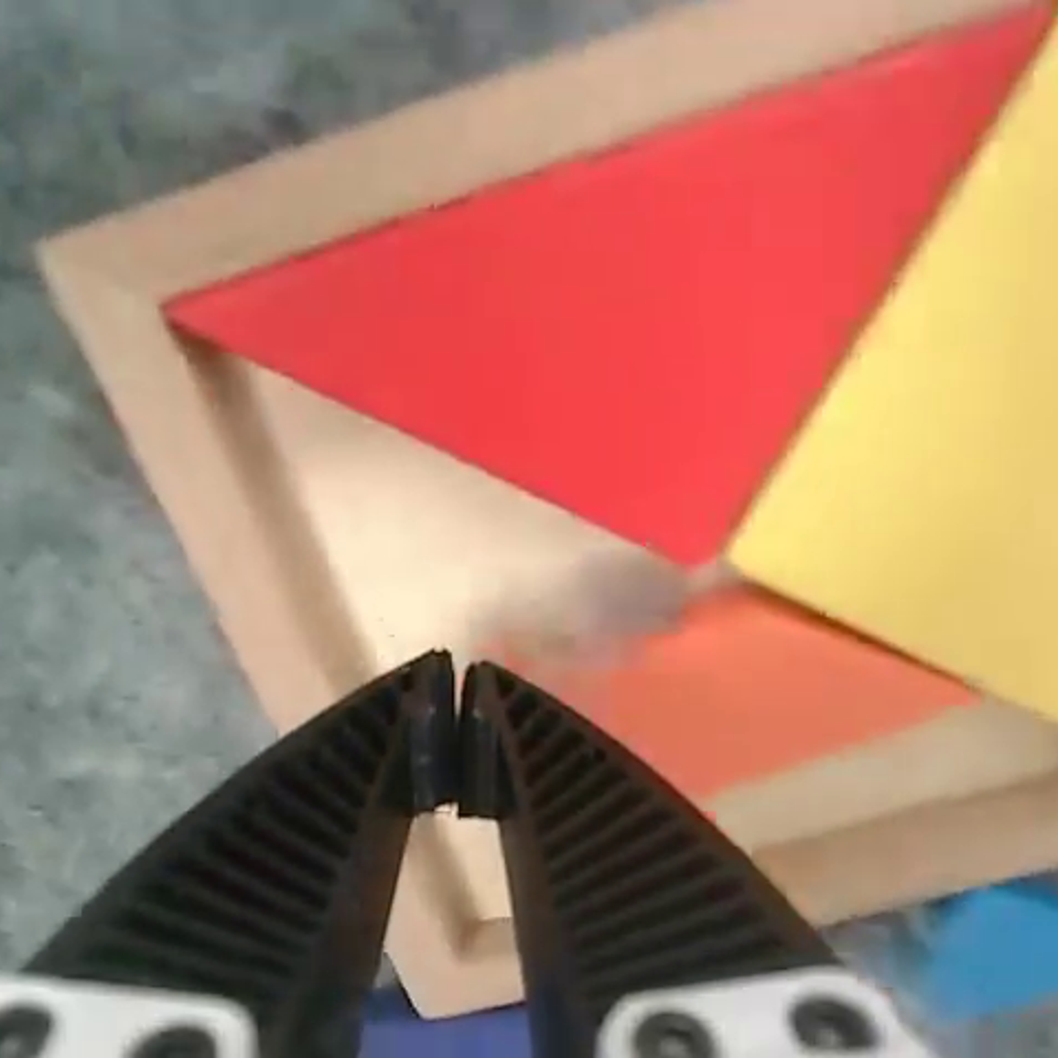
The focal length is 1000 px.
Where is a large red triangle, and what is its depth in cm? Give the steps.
Location: (616, 329)
Edges: (606, 154), (735, 524)
Apparent size = √((735 - 606)² + (524 - 154)²) = 392 px
Physical size ≈ 4.6 cm
Distance from the camera = focal length · physical size / apparent size = 1000 · 4.6 / 392 = 11.7 cm
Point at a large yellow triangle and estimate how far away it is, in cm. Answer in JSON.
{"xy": [948, 505], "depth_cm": 12.3}
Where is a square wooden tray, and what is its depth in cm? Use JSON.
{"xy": [351, 549], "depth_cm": 13.1}
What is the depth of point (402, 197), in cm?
10.8
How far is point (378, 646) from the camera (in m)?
0.137
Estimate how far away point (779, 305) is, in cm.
11.2
